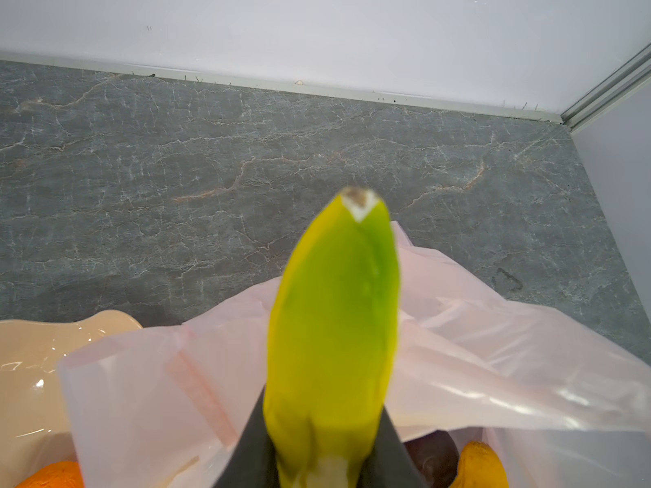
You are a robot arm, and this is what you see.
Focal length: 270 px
How far would I have to move to get from the spot at (631, 64) to the dark purple fruit at pixel (431, 456) in a straight line (centimeters)? Just the number.
Answer:
68
From this vantage point, how far off is the dark purple fruit at pixel (431, 456) (centimeters)? Just the number.
Answer:
27
What distance separates the spot at (631, 64) from the camera (centimeters)? Just the number.
Answer:
50
distance from camera to the spot at (453, 168) (centimeters)? Just the number.
Answer:
46
